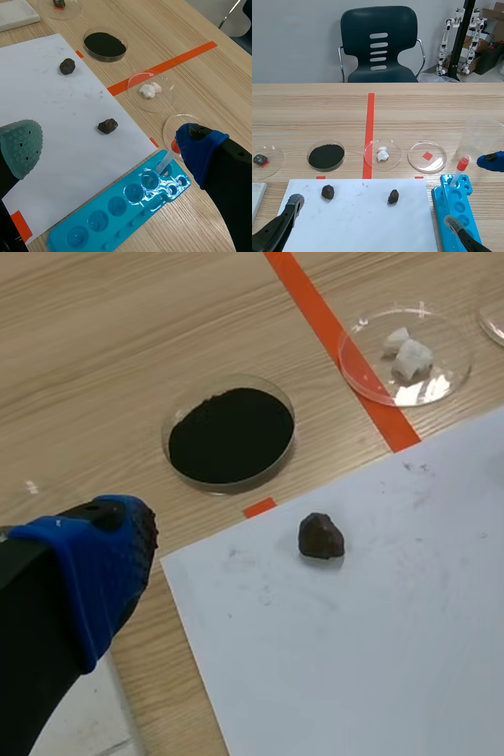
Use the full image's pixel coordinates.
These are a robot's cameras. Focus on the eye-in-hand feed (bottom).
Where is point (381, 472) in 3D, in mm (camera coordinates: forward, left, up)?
(344, -82, 19)

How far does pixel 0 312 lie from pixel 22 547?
0.459 metres

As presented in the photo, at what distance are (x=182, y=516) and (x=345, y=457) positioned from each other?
110 millimetres

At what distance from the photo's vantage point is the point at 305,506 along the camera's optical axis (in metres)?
0.342

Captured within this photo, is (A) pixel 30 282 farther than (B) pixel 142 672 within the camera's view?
Yes

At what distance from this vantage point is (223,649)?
0.306m

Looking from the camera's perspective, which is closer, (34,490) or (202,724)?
(202,724)

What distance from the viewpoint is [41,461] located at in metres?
0.396

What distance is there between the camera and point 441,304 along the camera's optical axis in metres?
0.406

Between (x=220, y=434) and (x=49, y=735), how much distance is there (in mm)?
207

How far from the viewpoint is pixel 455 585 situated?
0.300 meters

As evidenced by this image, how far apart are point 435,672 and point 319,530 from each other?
0.099 metres

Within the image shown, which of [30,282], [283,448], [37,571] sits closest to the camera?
[37,571]

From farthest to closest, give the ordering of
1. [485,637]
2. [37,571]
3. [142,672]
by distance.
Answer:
[142,672], [485,637], [37,571]

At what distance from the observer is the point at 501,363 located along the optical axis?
0.370 metres

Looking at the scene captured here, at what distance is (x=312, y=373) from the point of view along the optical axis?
0.394m

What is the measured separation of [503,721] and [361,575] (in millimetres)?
106

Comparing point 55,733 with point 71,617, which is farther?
point 55,733

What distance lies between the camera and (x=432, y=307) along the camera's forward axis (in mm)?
406

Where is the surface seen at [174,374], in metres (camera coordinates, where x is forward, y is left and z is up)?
(0.415, 0.056, 0.094)

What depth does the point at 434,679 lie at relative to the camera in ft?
0.909

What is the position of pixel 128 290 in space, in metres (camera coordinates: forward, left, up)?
(0.470, 0.100, 0.175)

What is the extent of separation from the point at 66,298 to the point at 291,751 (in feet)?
1.304
